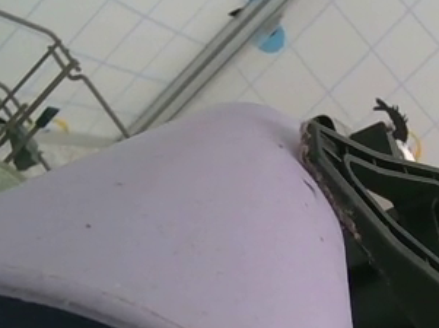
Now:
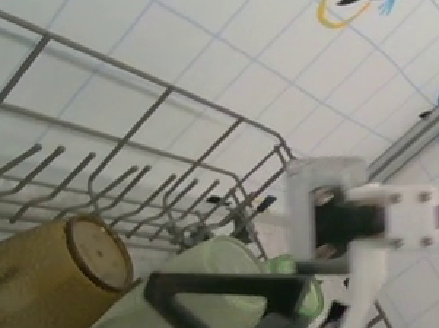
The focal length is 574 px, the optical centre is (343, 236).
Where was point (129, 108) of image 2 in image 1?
out of view
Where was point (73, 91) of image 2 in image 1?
out of view
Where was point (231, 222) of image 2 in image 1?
[7, 142]
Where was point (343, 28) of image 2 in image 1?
out of view
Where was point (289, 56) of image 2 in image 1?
out of view
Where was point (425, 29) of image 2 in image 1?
out of view
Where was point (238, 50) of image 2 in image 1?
out of view
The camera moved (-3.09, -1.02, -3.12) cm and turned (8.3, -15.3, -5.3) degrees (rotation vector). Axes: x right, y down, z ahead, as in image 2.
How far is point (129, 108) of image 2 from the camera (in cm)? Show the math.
In image 1: out of view, so can't triangulate
Depth by eye ≈ 57.6 cm
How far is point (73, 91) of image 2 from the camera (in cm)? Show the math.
In image 1: out of view, so can't triangulate
Depth by eye ≈ 52.3 cm
